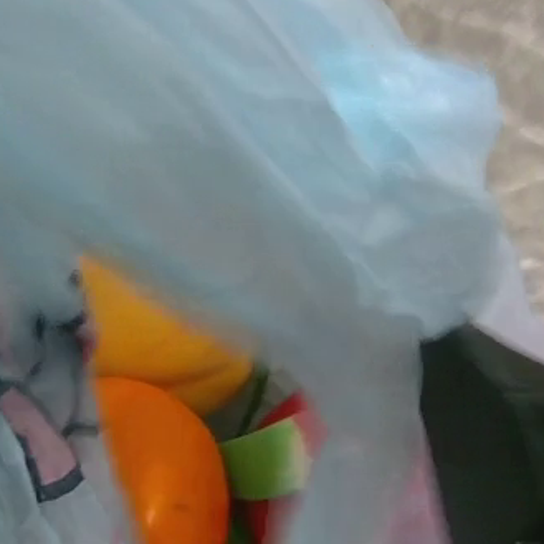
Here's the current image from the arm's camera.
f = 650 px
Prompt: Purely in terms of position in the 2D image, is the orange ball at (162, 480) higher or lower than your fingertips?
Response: In the 2D image, the orange ball at (162, 480) appears lower than the fingertips.

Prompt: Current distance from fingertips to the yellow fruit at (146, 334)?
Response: The yellow fruit at (146, 334) is 7.4 cm away.

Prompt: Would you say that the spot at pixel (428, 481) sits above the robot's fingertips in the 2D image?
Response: No.

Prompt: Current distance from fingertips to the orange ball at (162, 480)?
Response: The orange ball at (162, 480) is 6.3 cm away.

